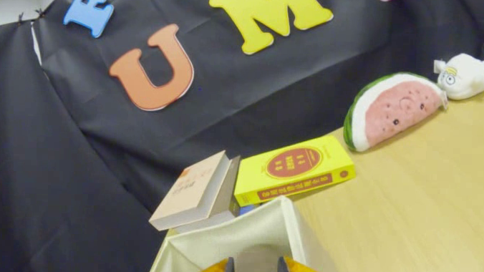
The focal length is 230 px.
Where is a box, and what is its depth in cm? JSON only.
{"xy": [309, 165], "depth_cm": 50.9}
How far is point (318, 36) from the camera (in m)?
0.68
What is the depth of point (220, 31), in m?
0.68
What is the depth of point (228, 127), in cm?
83.1
